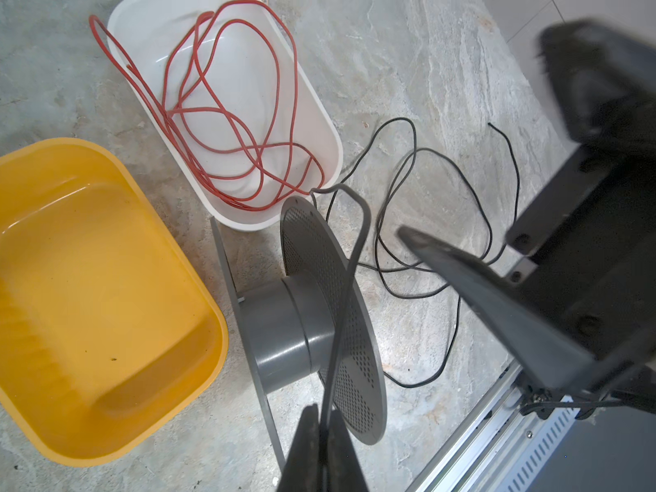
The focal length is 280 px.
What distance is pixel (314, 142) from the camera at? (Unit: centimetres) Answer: Depth: 35.0 cm.
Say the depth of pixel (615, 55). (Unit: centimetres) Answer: It's about 7.7 cm away.
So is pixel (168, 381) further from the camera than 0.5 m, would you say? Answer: Nope.
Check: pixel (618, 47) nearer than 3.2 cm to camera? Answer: Nope.
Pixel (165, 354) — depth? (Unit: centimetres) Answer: 28.1 cm.
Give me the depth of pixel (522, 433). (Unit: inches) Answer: 16.0 in.
